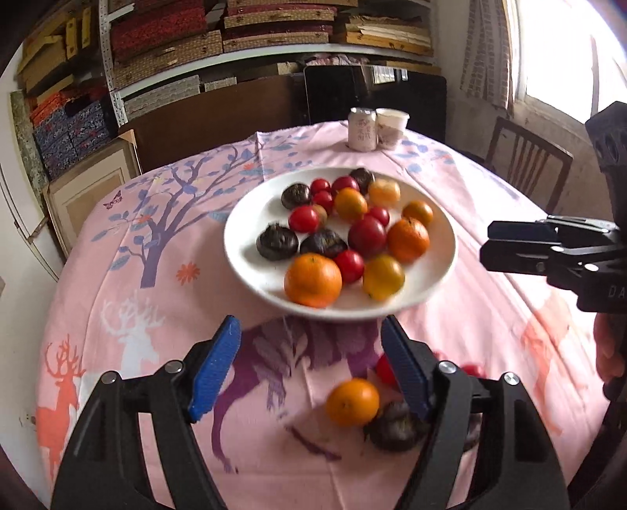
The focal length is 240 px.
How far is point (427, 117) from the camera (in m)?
1.194
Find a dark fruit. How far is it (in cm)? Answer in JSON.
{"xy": [392, 430], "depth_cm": 12.0}
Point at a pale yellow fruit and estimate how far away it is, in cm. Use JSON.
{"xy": [384, 191], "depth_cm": 28.7}
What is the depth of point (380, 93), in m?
1.044
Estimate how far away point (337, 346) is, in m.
0.192
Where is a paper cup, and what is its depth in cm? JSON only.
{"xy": [390, 128], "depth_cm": 44.3}
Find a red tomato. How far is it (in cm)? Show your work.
Position in the image: (304, 219)
Opposite edges: (288, 219), (319, 219)
Span in pixels = 319 - 288 = 31 px
Physical span ≈ 3.3 cm
Depth = focal length × physical span / span in pixels = 240 × 3.3 / 31 = 25.5 cm
